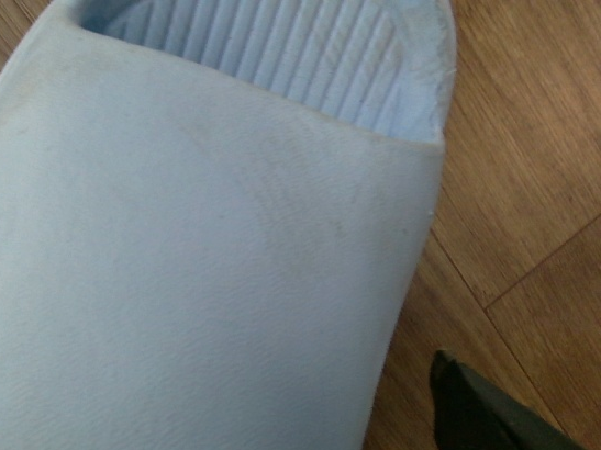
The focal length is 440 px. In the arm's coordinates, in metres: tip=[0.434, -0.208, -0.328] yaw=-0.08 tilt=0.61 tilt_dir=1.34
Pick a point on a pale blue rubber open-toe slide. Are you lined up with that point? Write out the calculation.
Pale blue rubber open-toe slide: pixel (147, 312)
Spot straight below the gripper: (287, 361)
Error right in the picture: about -0.028 m
Error up in the picture: about 0.012 m
Picture right, in the arm's axes = (cos(yaw), sin(yaw)) = (cos(-0.08), sin(-0.08)) = (0.997, -0.080)
Picture up, in the arm's axes = (-sin(yaw), cos(yaw)) = (0.080, 0.997)
Move = error right * picture right + error up * picture up = -0.028 * (0.997, -0.080) + 0.012 * (0.080, 0.997) = (-0.027, 0.014) m
Goal = tip + move = (0.434, -0.208) + (-0.027, 0.014) = (0.407, -0.194) m
Distance to move = sqrt((-0.027)^2 + 0.014^2) = 0.030 m
Lined up (within 0.02 m)? 0.030 >= 0.02, so no
